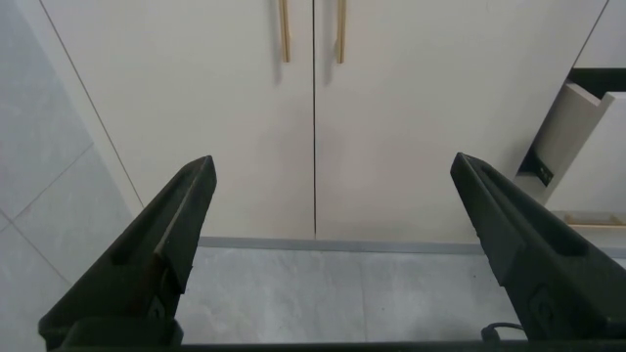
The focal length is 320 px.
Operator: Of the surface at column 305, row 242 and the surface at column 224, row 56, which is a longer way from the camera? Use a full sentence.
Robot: Of the surface at column 305, row 242 and the surface at column 224, row 56, the one sitting further away is the surface at column 305, row 242.
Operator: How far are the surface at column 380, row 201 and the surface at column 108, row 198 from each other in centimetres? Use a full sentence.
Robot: The vector from the surface at column 380, row 201 to the surface at column 108, row 198 has a length of 58.4 centimetres.
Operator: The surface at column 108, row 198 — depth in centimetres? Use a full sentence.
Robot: The surface at column 108, row 198 has a depth from the camera of 66.8 centimetres.
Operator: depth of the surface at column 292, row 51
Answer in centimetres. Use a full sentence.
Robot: The distance between the lens and the surface at column 292, row 51 is 49.8 centimetres.
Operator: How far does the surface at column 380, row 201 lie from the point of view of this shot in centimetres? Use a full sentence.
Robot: The camera is separated from the surface at column 380, row 201 by 70.5 centimetres.
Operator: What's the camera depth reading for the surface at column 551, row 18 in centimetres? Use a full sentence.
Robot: The distance from the camera to the surface at column 551, row 18 is 45.3 centimetres.
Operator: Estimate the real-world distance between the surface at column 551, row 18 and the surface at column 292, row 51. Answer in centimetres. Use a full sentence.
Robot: The 3D distance between the surface at column 551, row 18 and the surface at column 292, row 51 comes to 38.4 centimetres.
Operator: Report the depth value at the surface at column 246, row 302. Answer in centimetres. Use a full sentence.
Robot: The surface at column 246, row 302 has a depth from the camera of 78.7 centimetres.
